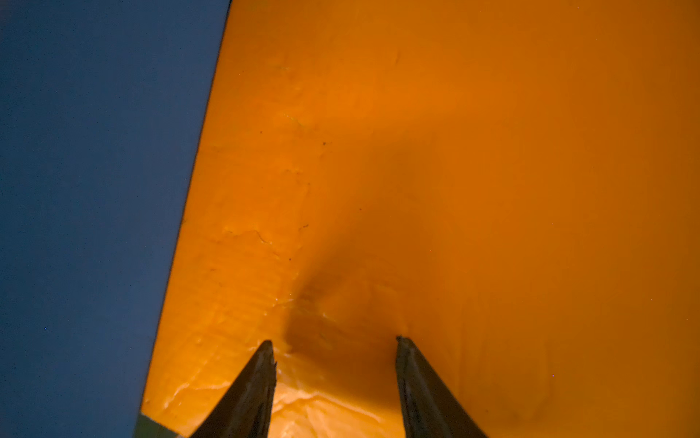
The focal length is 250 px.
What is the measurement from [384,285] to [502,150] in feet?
0.245

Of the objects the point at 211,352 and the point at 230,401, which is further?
the point at 211,352

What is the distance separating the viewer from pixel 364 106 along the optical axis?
116 mm

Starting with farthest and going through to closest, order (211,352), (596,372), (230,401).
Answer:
(211,352) > (596,372) > (230,401)

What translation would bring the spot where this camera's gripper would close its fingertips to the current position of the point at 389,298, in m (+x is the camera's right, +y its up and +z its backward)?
(0.022, 0.016, -0.016)

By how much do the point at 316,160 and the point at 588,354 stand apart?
0.130m

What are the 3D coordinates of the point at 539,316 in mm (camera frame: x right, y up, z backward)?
(77, -36, -95)

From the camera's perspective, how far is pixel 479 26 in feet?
0.355

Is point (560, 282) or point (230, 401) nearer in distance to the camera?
point (230, 401)

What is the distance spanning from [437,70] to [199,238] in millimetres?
135

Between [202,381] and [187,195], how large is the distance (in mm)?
86

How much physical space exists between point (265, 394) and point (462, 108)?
12.8cm

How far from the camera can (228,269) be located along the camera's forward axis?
121mm

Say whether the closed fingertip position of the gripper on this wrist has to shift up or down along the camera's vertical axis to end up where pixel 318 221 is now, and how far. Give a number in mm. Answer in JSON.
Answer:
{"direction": "up", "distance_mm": 48}

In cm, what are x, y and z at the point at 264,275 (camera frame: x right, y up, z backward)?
(-3.6, -2.7, -11.9)

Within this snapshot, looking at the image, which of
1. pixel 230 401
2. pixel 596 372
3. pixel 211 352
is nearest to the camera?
pixel 230 401

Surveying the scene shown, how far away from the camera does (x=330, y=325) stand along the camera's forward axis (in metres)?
0.113

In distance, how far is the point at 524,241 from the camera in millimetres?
102

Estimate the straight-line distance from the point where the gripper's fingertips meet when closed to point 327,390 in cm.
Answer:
2.4

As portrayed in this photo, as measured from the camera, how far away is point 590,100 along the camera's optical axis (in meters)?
0.100

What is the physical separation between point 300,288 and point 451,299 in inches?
2.67

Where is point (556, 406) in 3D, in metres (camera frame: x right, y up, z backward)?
(0.082, -0.067, -0.092)

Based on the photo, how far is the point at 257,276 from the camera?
0.391 ft

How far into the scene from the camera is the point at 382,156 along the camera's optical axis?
0.372 ft

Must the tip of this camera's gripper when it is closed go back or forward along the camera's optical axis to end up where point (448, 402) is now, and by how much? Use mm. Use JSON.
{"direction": "back", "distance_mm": 27}

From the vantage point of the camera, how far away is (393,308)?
0.110 metres
